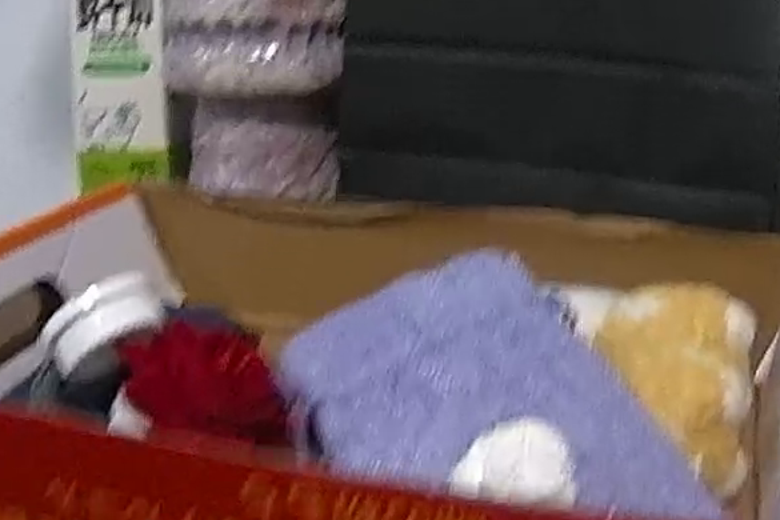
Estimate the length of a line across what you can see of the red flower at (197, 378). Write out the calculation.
Actual span ≈ 4.9 cm
Opposite edges: (126, 368), (279, 391)
Span in pixels = √((279 - 126)² + (391 - 368)²) = 155 px
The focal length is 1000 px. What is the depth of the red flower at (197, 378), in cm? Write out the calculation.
Depth = focal length · actual span / span in pixels = 1000 · 4.9 / 155 = 31.6 cm
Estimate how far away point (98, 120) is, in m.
0.659
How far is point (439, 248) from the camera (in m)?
0.443
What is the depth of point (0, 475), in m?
0.254
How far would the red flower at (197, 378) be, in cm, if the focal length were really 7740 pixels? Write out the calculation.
Depth = focal length · actual span / span in pixels = 7740 · 4.9 / 155 = 244.7 cm
